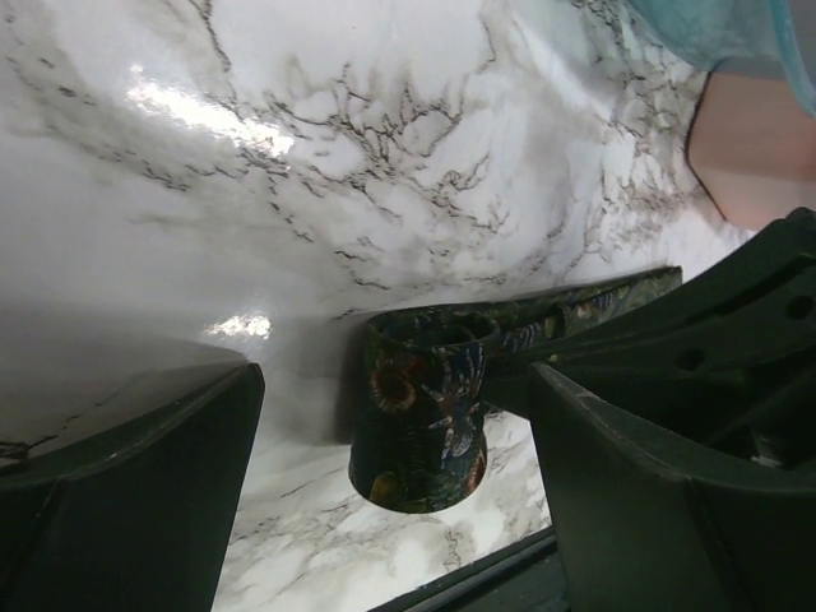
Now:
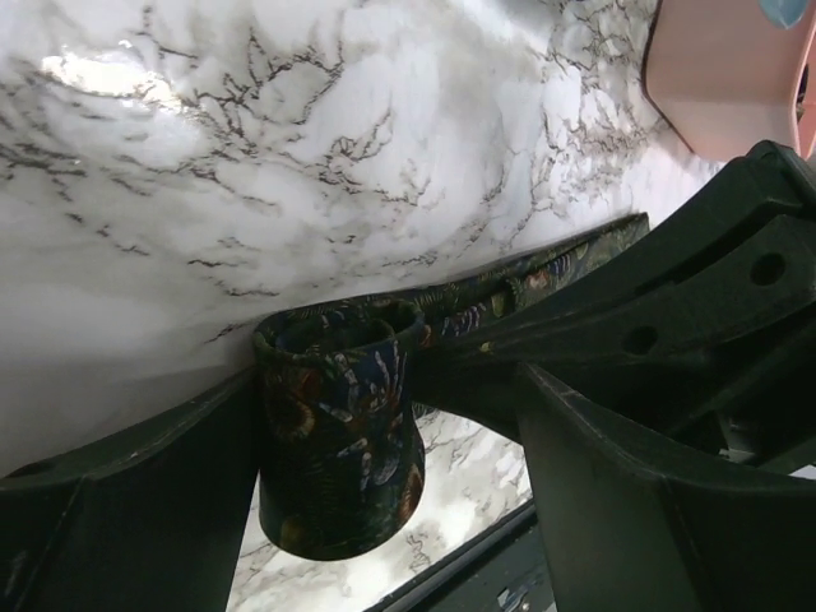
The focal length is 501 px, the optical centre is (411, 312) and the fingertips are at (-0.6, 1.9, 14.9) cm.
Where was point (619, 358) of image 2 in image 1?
[670, 373]
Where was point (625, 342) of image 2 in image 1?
[676, 360]
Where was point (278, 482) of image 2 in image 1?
[376, 445]
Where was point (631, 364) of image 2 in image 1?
[681, 378]
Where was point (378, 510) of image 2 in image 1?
[452, 477]
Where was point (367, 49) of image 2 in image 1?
[480, 104]
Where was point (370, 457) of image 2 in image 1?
[452, 432]
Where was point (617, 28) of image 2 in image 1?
[668, 105]
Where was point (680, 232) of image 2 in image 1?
[726, 276]
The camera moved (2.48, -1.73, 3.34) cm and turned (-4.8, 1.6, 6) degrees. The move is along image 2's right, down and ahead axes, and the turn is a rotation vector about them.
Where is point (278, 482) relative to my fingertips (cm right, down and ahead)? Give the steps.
Same point in image 1: (376, 445)
Lens distortion: small
With the camera's turn undone = (376, 445) rotated by (4.8, -1.6, -6) degrees = (374, 405)
Shift in x = 374 - 278 = 96 px
Pixels from centre = 374 - 411 = -37 px
Depth = (focal length * move right - pixels from centre * move ahead) / shift = (501 * 2.48 - (-37) * 3.34) / 96 = (1242.48 - (-123.58)) / 96 = 1366.06 / 96 = 14.2 cm
Right of the camera = (x - centre x) * depth / focal length = (278 - 411) * 14.2 / 501 = -3.8 cm
Down from the camera = (y - centre y) * depth / focal length = (482 - 312) * 14.2 / 501 = 4.8 cm
From the fingertips = (right, down, depth) - fingertips = (-3.8, 4.8, 14.2) - (-0.6, 1.9, 14.9) = (-3.2, 2.9, -0.7) cm
Is that point where the fingertips would close? maybe
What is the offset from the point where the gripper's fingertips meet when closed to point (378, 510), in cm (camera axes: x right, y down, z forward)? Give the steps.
Same point in image 1: (452, 477)
Lens distortion: small
With the camera's turn undone = (452, 477) rotated by (4.8, -1.6, -6) degrees = (452, 427)
Shift in y = 427 - 510 = -83 px
Pixels from centre = 427 - 312 = 115 px
Depth = (focal length * move down - pixels from centre * move ahead) / shift = (501 * (-1.73) - 115 * 3.34) / (-83) = (-866.73 - 384.1) / (-83) = -1250.83 / (-83) = 15.1 cm
Right of the camera = (x - centre x) * depth / focal length = (378 - 411) * 15.1 / 501 = -1.0 cm
Down from the camera = (y - centre y) * depth / focal length = (510 - 312) * 15.1 / 501 = 6.0 cm
From the fingertips = (right, down, depth) - fingertips = (-1.0, 6.0, 15.1) - (-0.6, 1.9, 14.9) = (-0.4, 4.1, 0.2) cm
Is that point where the fingertips would close? no
